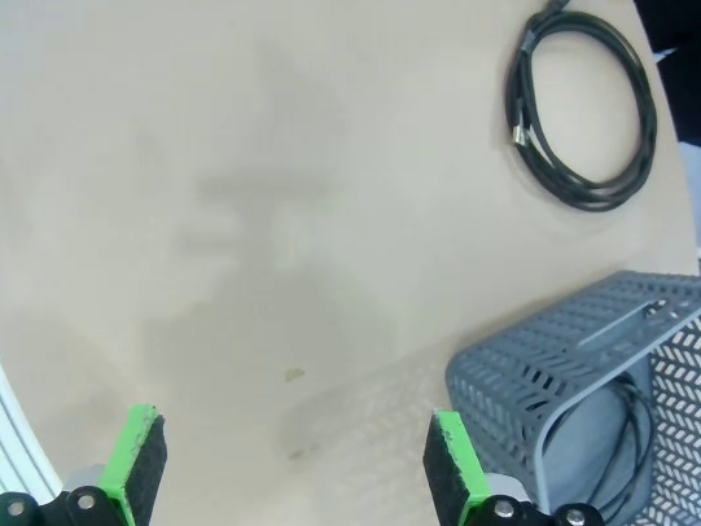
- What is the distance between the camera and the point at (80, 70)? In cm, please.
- Around 24.8 centimeters.
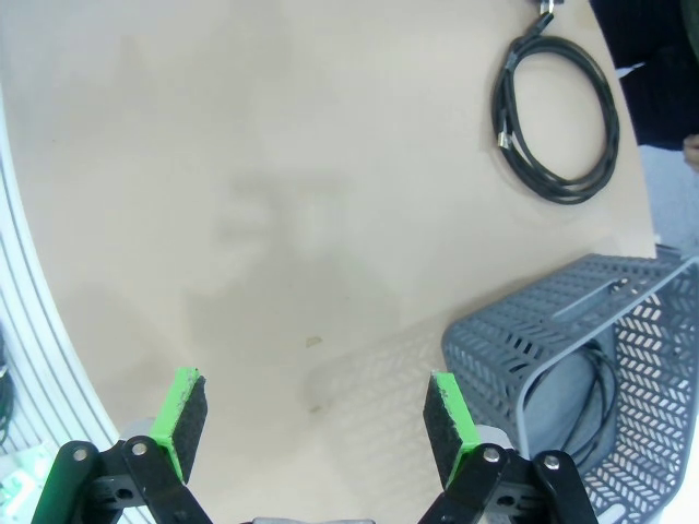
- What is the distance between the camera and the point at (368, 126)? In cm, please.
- Around 28.8 centimeters.
